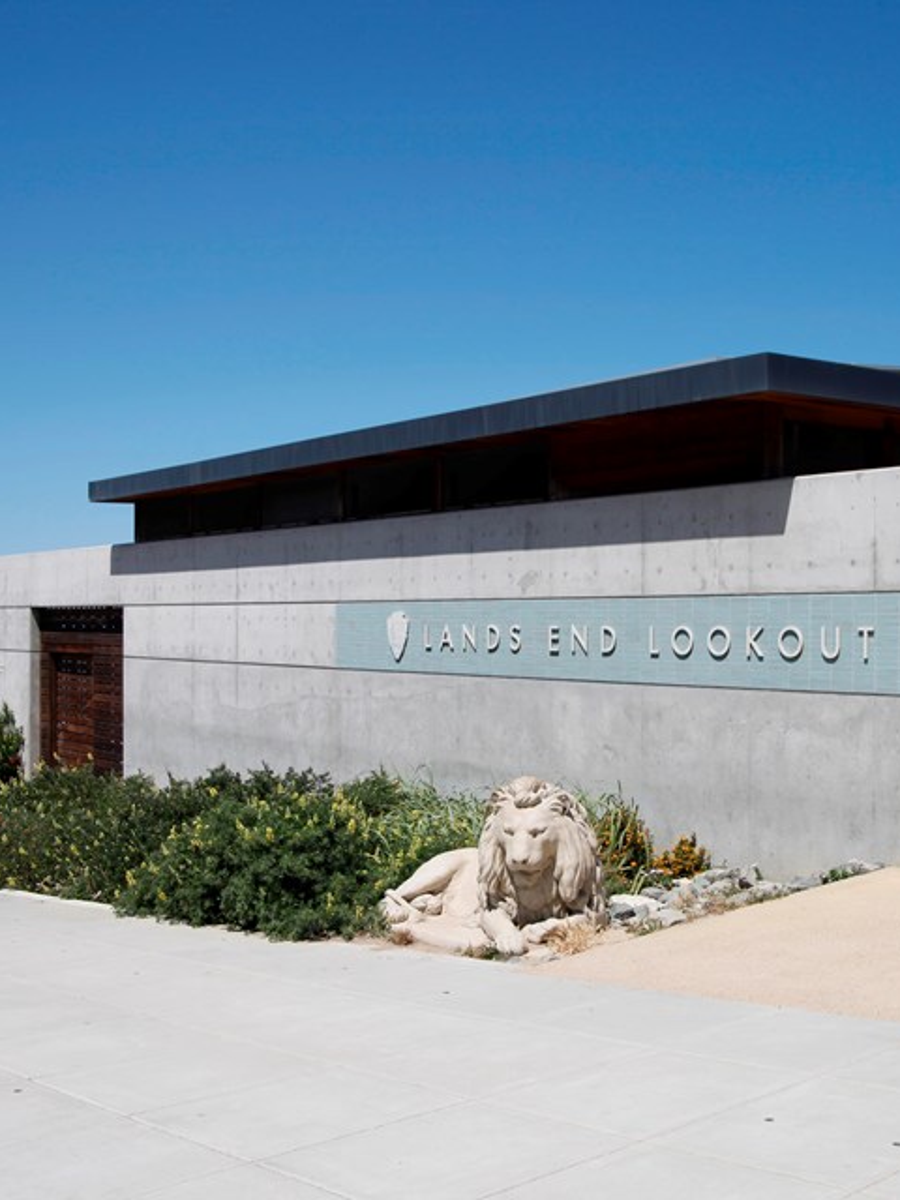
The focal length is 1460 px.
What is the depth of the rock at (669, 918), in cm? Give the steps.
Edges: (654, 922), (684, 913)
True size ≈ 24.9 cm
Size in pixels = √((684 - 654)² + (922 - 913)²) = 31 px
Depth = focal length × true size / size in pixels = 1460 × 24.9 / 31 = 1172.7 cm
